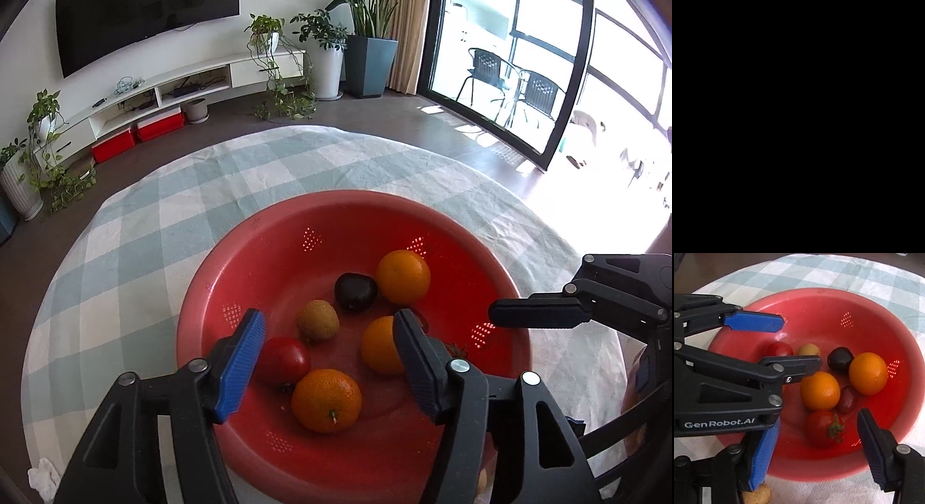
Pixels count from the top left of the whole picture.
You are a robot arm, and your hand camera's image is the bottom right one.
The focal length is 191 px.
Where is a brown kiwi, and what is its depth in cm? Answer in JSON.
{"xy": [808, 349], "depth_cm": 19.4}
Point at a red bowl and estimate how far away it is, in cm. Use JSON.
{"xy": [910, 341], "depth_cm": 16.0}
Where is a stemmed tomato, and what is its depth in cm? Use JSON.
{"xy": [823, 428], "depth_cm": 14.3}
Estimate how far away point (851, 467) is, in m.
0.101
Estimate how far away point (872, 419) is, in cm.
10.2
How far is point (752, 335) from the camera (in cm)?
19.8
